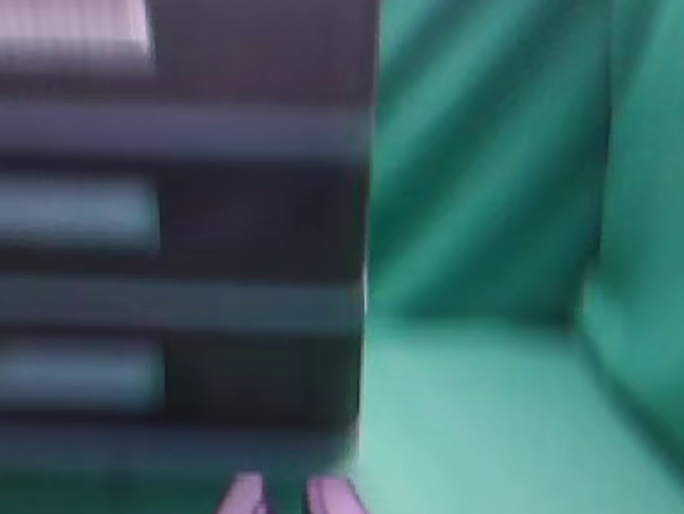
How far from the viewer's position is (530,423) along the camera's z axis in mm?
654

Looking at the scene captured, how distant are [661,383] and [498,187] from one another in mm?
197

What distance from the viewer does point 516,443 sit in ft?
2.05

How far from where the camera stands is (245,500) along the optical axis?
4.09 inches

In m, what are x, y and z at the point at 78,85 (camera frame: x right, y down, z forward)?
(-0.136, -0.089, 0.451)

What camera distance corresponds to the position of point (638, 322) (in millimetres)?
614

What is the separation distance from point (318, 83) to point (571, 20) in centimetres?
28.4

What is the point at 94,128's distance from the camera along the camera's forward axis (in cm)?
45.8

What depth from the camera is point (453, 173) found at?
0.69 metres

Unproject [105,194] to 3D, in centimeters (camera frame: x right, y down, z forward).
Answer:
(-12.8, -3.3, 47.0)

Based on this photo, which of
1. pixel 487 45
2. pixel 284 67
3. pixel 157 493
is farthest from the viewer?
pixel 487 45

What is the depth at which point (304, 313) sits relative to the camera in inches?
19.30

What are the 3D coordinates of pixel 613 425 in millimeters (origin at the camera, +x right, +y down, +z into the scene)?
(194, 121, 647)

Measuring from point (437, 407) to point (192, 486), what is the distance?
215 millimetres

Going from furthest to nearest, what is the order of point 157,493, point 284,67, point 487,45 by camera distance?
1. point 487,45
2. point 157,493
3. point 284,67

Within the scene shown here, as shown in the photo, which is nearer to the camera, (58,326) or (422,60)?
(58,326)

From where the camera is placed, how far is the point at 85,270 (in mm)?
483

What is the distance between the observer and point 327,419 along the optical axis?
509mm

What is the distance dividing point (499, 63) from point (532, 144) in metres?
0.07

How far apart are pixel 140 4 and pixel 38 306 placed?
0.18 metres

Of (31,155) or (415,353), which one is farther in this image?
(415,353)

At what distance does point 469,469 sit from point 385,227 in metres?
0.21
